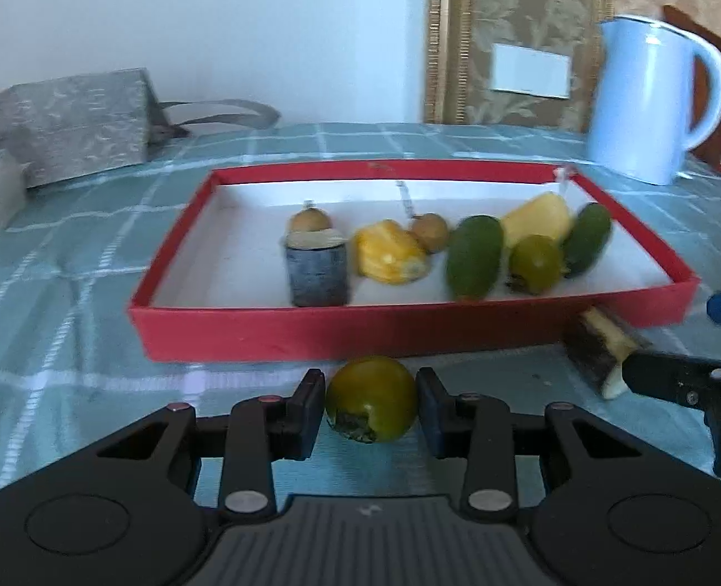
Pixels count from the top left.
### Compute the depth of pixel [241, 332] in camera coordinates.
17.5 cm

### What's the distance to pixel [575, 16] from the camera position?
59.6 cm

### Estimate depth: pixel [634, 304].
18.9 cm

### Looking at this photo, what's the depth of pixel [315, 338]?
18.1 cm

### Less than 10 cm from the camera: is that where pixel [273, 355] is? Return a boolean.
false

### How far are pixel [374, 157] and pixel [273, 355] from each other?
32.3 cm

